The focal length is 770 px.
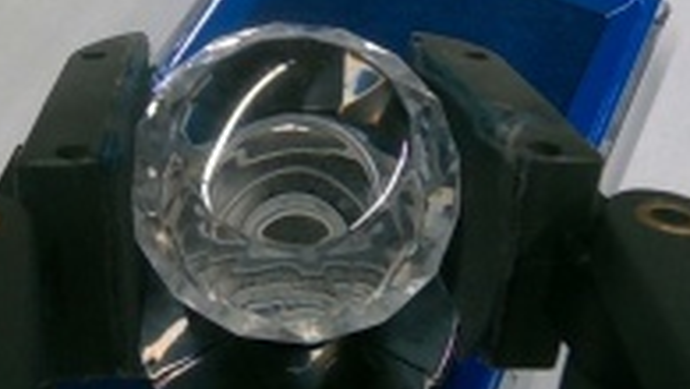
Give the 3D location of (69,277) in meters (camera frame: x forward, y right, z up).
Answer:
(0.081, -0.030, -0.009)

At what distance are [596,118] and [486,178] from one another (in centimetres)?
6.9

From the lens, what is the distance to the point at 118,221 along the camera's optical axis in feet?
0.27

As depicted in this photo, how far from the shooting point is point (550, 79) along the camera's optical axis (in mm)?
156

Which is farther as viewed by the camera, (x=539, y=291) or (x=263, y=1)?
(x=263, y=1)

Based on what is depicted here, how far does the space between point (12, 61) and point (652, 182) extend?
0.462ft

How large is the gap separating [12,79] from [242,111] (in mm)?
89

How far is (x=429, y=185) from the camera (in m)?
0.10

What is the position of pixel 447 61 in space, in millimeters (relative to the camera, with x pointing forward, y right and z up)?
(108, 14, 19)

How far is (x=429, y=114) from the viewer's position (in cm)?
10.0

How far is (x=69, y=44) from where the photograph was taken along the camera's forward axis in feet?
0.56

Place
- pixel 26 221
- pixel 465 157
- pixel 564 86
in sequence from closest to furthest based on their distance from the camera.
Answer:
pixel 26 221, pixel 465 157, pixel 564 86

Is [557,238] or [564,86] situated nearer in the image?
[557,238]

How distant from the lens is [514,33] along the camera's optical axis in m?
0.16

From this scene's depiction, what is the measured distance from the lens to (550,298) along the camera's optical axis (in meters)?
0.09

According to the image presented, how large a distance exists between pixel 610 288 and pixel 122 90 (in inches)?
2.37

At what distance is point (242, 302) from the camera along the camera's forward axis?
0.09 meters
